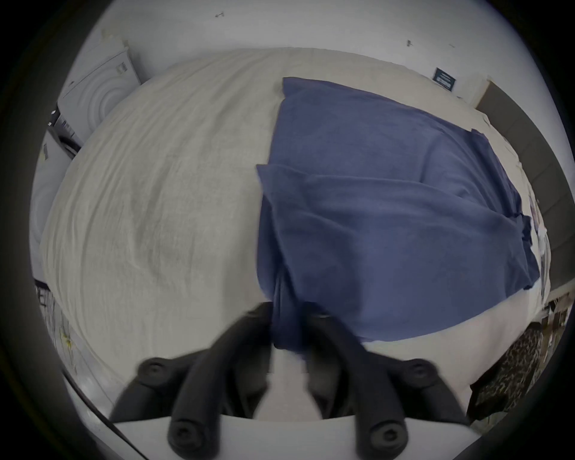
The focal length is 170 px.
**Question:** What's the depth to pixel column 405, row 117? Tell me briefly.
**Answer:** In camera coordinates, pixel column 405, row 117 has a depth of 19.7 cm.

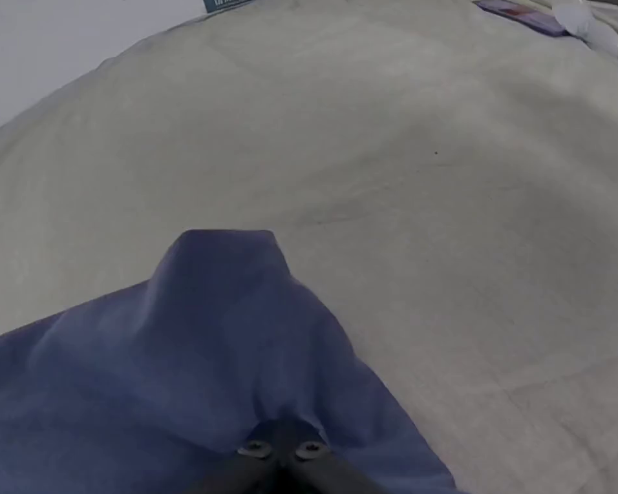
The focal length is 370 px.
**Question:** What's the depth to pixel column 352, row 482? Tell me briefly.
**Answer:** In camera coordinates, pixel column 352, row 482 has a depth of 7.1 cm.

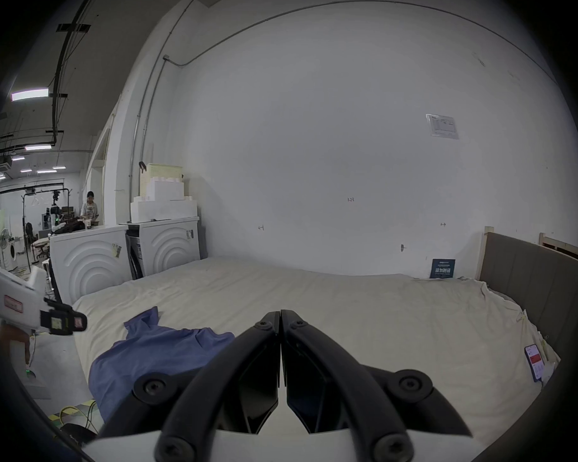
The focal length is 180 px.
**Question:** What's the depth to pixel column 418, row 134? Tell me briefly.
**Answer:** In camera coordinates, pixel column 418, row 134 has a depth of 83.2 cm.

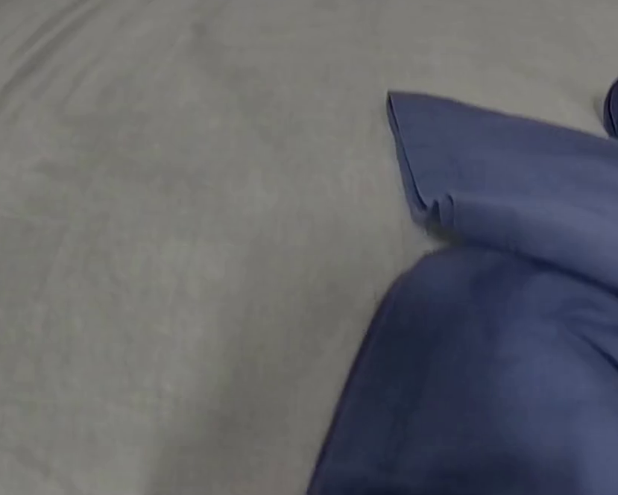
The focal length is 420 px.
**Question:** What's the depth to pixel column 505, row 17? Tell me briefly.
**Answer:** In camera coordinates, pixel column 505, row 17 has a depth of 29.6 cm.

